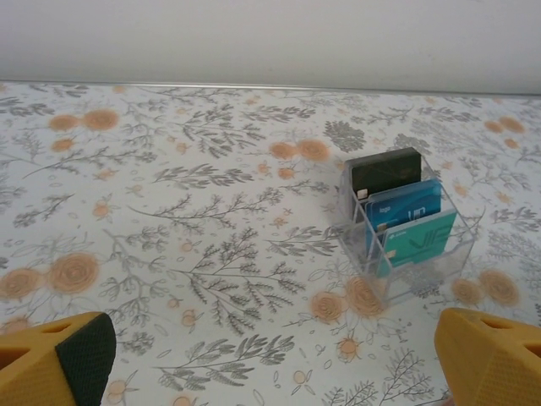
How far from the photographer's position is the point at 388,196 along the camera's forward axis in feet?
1.012

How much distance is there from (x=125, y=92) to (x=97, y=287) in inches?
10.81

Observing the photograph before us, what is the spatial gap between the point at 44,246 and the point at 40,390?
0.274m

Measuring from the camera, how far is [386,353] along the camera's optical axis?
282 mm

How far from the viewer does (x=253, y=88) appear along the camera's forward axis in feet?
1.602

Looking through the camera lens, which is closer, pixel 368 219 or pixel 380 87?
pixel 368 219

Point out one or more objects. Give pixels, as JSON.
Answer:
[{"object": "small clear box", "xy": [401, 222]}]

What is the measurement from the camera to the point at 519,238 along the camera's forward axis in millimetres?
384

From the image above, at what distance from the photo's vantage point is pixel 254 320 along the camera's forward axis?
282 millimetres

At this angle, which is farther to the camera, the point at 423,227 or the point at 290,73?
the point at 290,73

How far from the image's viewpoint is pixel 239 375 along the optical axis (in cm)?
25.5

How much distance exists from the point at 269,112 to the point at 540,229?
36.8 centimetres

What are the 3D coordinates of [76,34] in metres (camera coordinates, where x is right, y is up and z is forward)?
(-0.259, 0.229, 0.447)

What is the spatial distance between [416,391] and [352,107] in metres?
0.373

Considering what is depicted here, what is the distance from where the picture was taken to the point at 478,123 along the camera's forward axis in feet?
1.706

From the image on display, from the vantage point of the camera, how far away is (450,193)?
16.31 inches

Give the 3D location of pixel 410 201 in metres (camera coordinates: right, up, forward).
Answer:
(0.137, 0.001, 0.318)

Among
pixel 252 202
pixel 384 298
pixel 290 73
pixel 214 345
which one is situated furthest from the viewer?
pixel 290 73
